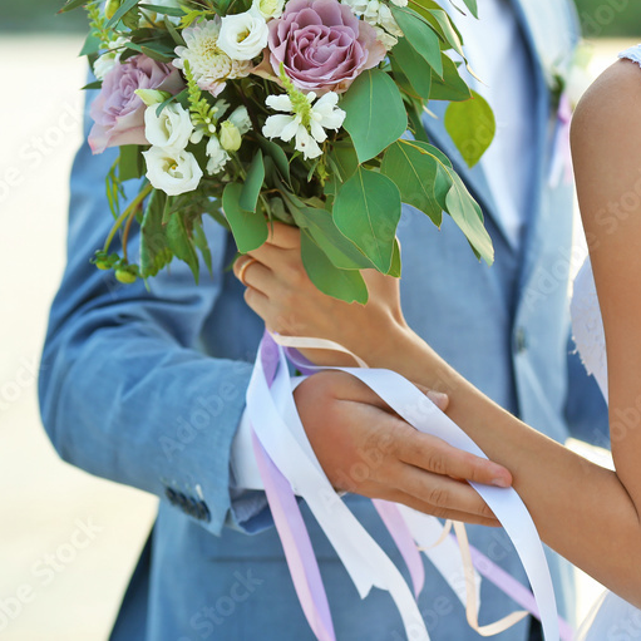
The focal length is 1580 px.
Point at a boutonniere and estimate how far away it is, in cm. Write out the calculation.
Position in the image: (565, 104)
Opposite edges: (556, 187), (581, 40)
Apparent size = √((581 − 556)² + (187 − 40)²) = 149 px
Real size ≈ 13.0 cm
Depth = focal length × real size ÷ apparent size = 1580 × 13.0 ÷ 149 = 137.9 cm
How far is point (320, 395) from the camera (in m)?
1.061
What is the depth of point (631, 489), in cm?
96.4
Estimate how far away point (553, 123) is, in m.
1.359
